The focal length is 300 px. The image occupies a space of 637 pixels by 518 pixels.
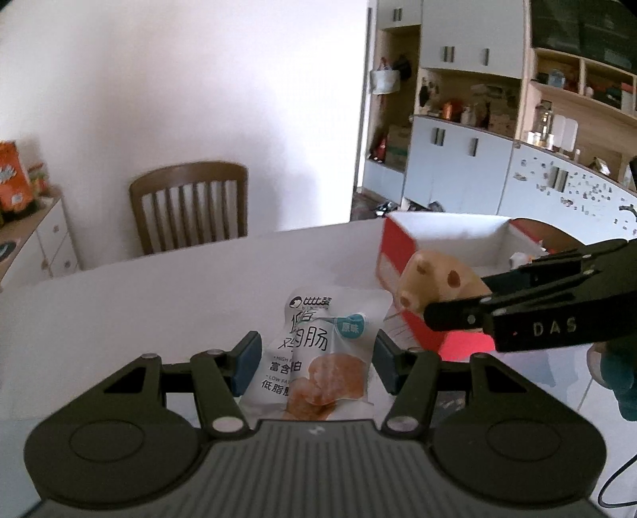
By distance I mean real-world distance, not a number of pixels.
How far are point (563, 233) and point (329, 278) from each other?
2.644 feet

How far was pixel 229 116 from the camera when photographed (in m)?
1.00

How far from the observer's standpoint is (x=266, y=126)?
1088 mm

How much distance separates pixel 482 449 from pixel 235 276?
1.461 feet

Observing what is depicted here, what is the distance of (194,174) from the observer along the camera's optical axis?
100.7 cm

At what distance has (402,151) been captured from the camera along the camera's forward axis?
2615mm

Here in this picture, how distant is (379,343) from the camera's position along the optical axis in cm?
13.1

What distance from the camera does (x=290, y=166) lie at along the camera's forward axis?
1238mm

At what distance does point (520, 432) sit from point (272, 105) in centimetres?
122.9

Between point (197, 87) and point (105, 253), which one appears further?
point (105, 253)

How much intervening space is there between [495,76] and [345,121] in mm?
1478

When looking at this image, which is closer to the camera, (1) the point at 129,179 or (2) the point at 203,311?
(2) the point at 203,311

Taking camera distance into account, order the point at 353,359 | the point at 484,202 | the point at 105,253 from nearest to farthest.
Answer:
the point at 353,359, the point at 105,253, the point at 484,202

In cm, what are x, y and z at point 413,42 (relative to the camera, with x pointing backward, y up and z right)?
(-228.9, 228.5, 100.4)

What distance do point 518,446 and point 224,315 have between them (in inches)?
14.92

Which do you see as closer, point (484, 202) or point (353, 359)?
point (353, 359)

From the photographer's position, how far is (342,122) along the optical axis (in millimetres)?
1237

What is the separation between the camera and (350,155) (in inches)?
53.10

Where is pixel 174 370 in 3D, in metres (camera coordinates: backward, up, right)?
(-0.089, -0.036, -0.048)

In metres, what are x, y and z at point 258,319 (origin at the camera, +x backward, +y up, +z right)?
(-0.383, -0.071, -0.075)

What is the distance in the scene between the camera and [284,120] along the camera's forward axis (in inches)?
43.65

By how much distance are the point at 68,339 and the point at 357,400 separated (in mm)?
405

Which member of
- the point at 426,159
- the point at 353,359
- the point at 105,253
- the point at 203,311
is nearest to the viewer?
the point at 353,359
